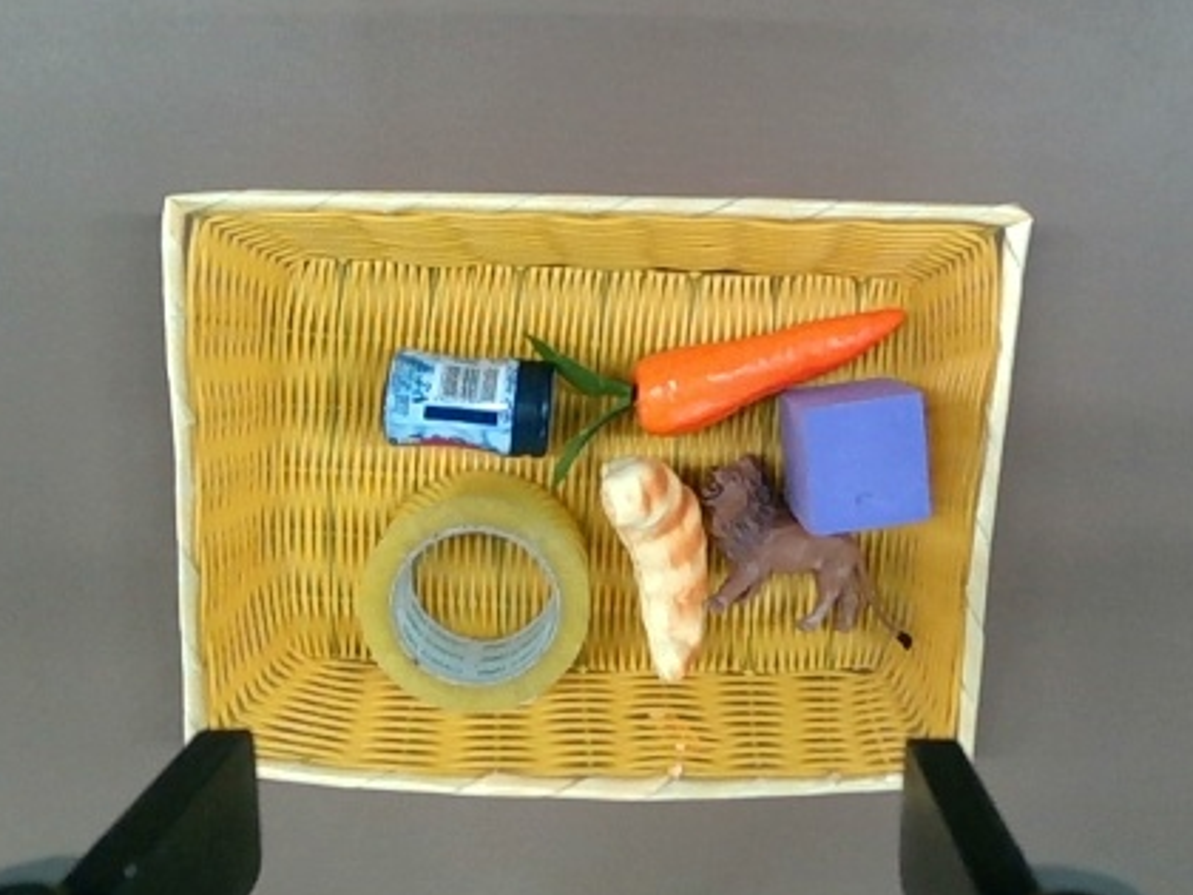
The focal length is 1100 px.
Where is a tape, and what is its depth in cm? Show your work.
Position in the image: (458, 671)
Opposite edges: (425, 700), (532, 487)
Apparent size = sqrt((532 - 425)^2 + (700 - 487)^2) = 238 px
True size: about 11.5 cm
Distance = focal length * true size / apparent size = 1100 * 11.5 / 238 = 53.2 cm
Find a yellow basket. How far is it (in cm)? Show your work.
Position in the image: (293, 288)
Opposite edges: (181, 490), (993, 503)
Apparent size = sqrt((993 - 181)^2 + (503 - 490)^2) = 812 px
True size: about 36.7 cm
Distance = focal length * true size / apparent size = 1100 * 36.7 / 812 = 49.7 cm
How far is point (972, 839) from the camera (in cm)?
12.0
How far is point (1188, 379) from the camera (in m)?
0.567
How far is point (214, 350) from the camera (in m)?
0.502
